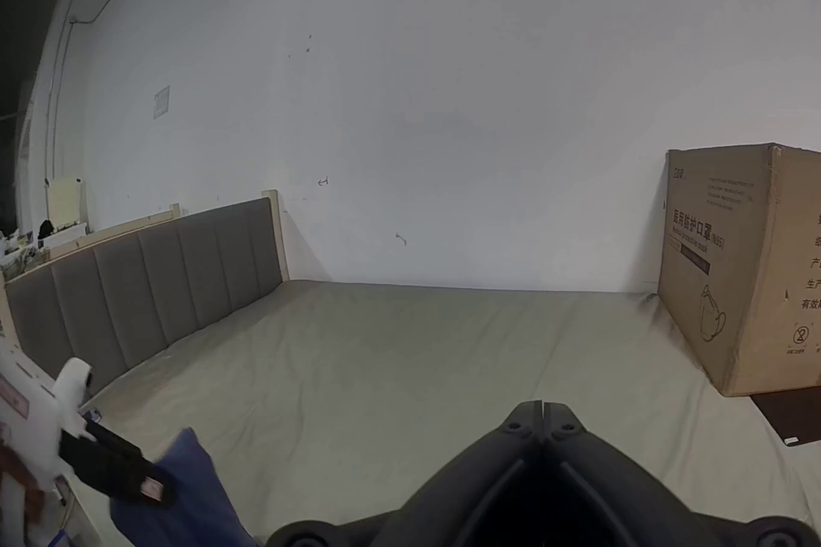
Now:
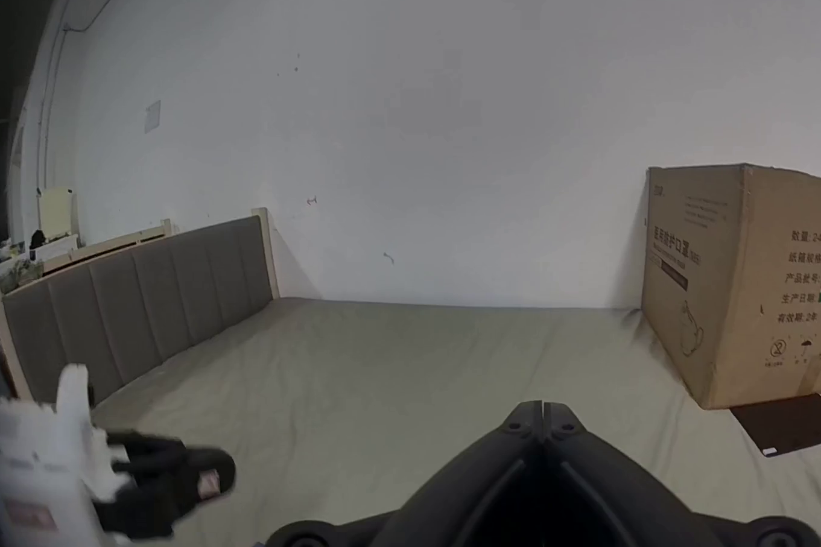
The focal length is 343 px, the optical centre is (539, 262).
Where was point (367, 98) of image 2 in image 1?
[380, 77]
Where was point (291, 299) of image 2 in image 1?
[301, 281]
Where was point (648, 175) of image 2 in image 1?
[668, 158]
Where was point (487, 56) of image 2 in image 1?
[503, 34]
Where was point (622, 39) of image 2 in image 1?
[642, 19]
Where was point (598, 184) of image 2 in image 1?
[616, 165]
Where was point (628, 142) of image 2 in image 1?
[647, 123]
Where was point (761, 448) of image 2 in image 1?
[783, 438]
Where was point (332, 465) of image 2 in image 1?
[341, 451]
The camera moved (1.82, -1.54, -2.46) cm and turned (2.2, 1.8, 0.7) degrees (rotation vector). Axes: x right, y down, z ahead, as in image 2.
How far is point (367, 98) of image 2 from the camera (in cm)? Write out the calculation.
Match in image 1: (380, 77)
Lens distortion: too large to triangulate
Estimated depth ≈ 104.6 cm
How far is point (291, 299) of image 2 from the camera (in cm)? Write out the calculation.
Match in image 1: (301, 281)
Lens distortion: too large to triangulate
Estimated depth ≈ 118.1 cm
